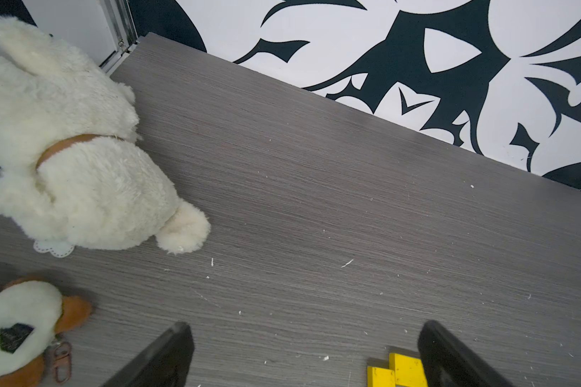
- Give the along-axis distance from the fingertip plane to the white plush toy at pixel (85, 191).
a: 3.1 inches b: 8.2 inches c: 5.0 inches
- c
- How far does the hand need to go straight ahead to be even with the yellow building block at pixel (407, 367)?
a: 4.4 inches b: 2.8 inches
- a
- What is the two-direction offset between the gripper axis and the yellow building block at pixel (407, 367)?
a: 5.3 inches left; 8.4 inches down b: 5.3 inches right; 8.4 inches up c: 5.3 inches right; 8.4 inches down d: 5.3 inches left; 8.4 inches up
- c
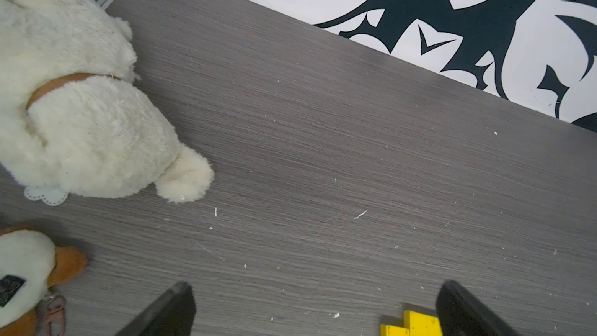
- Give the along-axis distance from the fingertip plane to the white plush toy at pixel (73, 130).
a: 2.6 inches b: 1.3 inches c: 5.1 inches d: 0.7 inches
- c
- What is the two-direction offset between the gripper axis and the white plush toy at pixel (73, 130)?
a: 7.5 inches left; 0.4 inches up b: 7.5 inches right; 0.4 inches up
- a
